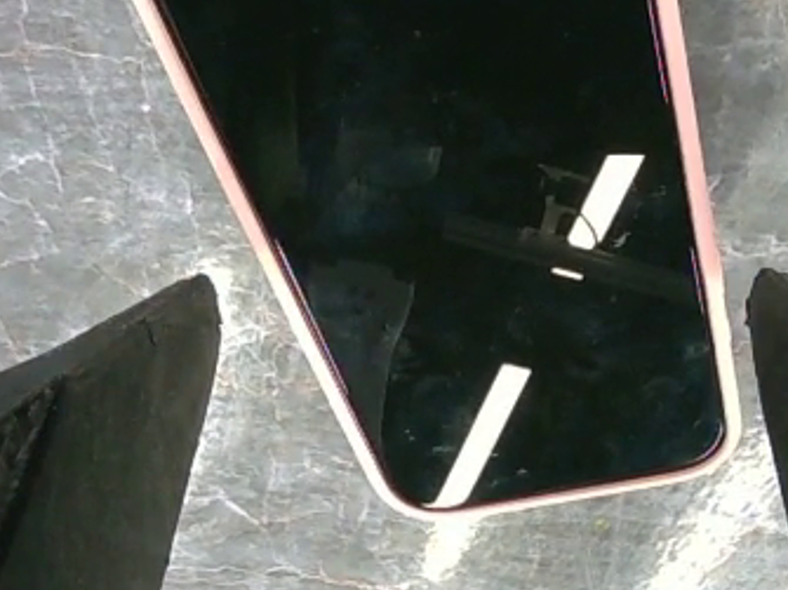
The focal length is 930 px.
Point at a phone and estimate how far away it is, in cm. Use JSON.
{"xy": [433, 81], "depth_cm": 13.9}
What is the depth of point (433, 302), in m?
0.162
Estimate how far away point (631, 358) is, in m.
0.169
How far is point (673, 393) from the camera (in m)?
0.174
